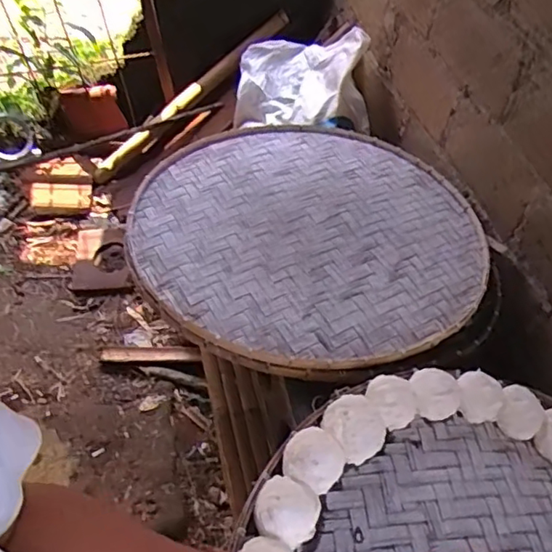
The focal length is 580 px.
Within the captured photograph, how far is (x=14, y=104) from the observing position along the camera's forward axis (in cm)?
180.2

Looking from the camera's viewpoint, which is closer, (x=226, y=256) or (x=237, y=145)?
(x=226, y=256)

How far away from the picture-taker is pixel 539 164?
3.539ft

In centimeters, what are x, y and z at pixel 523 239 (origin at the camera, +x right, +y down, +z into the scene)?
(49.6, -7.4, 116.4)

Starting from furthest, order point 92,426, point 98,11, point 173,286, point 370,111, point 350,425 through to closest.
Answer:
1. point 98,11
2. point 370,111
3. point 92,426
4. point 173,286
5. point 350,425

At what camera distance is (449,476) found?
0.861m

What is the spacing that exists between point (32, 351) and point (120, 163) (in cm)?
69.8

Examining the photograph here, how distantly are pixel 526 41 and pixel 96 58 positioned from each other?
126.2cm

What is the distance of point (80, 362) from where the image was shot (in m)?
1.565

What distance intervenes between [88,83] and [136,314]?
0.764m

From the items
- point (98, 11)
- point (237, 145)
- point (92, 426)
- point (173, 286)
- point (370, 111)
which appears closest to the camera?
point (173, 286)

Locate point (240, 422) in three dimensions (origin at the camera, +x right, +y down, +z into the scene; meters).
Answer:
(-0.071, 0.297, 1.177)

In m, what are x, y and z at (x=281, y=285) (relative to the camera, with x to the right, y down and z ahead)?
(0.010, 0.018, 1.040)

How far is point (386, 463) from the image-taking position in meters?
0.853

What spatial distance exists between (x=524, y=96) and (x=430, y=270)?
36.4 centimetres

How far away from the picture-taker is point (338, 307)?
1.013 meters

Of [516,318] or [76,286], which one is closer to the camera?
[516,318]

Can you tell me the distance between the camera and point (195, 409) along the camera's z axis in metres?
1.527

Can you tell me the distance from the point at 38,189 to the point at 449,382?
4.726 ft

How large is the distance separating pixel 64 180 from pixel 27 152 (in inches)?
5.50

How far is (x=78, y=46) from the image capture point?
5.772 ft

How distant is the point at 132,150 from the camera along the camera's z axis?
190.2cm

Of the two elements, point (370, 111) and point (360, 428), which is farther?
point (370, 111)
